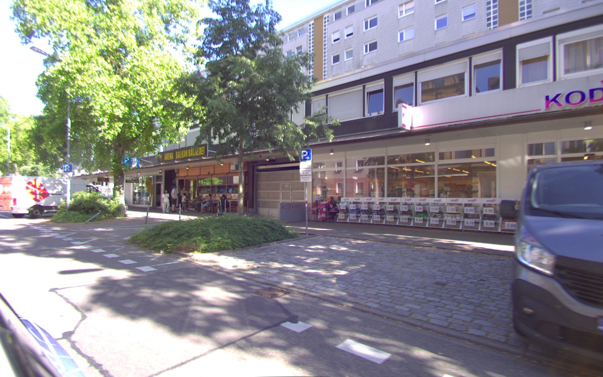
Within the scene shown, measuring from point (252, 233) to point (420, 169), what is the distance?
65.5 feet

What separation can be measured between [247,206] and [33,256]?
44.1 ft

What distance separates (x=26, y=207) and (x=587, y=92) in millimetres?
26583

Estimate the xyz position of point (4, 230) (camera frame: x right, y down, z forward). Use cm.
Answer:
(-1199, 170, 1285)

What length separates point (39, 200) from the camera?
19662mm

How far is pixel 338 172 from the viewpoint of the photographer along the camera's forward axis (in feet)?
62.8

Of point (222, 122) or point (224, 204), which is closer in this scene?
point (222, 122)

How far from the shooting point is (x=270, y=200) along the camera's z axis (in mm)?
19531

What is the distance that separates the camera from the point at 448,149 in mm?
12384

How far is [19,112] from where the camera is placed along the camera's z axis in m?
43.5

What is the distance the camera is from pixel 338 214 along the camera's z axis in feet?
49.2

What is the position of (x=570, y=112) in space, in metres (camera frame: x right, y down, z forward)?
(7.38, -1.97, 8.45)

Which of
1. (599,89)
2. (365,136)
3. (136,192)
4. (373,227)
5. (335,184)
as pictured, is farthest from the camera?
(136,192)

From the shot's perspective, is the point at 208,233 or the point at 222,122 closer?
the point at 208,233

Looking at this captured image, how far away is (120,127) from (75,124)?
6.77 m

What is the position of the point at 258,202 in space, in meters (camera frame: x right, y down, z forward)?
(-2.50, 0.93, 20.36)

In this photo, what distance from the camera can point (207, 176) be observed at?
925 inches

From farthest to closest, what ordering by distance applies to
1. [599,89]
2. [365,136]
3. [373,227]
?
[365,136] → [373,227] → [599,89]

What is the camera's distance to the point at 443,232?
36.6 feet

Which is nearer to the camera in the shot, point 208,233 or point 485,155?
point 208,233

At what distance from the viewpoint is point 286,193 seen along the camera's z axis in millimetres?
18652

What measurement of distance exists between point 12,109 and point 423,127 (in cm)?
5356

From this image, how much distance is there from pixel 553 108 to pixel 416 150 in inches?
196
